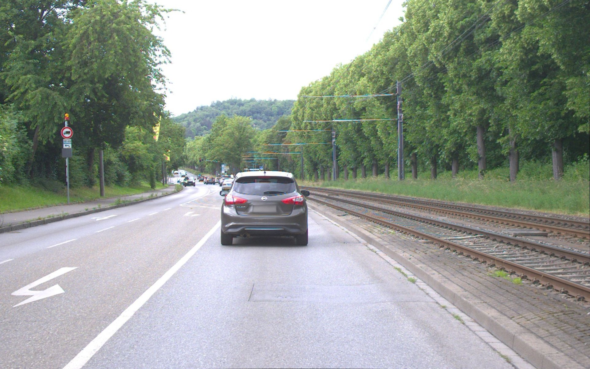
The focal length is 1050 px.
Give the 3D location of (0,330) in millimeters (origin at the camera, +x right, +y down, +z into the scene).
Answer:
(-2735, 1388, 9847)

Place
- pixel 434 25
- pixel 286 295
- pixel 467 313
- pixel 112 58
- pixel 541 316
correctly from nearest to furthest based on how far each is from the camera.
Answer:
pixel 541 316, pixel 467 313, pixel 286 295, pixel 112 58, pixel 434 25

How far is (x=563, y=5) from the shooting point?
3973 centimetres

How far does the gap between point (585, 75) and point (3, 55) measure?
31.2 metres

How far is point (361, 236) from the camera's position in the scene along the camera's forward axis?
968 inches

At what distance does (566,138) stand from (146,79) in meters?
24.9

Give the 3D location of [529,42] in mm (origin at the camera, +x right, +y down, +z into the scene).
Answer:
(10637, -6168, 47322)

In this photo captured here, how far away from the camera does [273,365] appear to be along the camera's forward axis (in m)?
8.30

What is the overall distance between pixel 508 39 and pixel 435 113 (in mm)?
27052

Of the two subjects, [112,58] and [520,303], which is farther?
[112,58]

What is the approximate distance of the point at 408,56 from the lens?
7847 cm

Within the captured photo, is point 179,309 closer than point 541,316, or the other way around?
point 541,316

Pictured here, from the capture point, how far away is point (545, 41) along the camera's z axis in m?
46.4

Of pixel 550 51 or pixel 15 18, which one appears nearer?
pixel 550 51

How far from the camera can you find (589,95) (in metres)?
43.2

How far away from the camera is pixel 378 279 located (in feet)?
48.2

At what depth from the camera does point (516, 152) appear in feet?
187

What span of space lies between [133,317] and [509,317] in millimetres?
3744

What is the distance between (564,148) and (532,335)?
41.0m

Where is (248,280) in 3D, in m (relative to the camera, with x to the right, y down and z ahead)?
(-0.61, 1.37, 14.51)

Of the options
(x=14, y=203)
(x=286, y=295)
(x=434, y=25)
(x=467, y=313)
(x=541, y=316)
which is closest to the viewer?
(x=541, y=316)

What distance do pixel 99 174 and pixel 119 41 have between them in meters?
22.3

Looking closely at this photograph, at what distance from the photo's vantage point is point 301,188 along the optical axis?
67.4ft
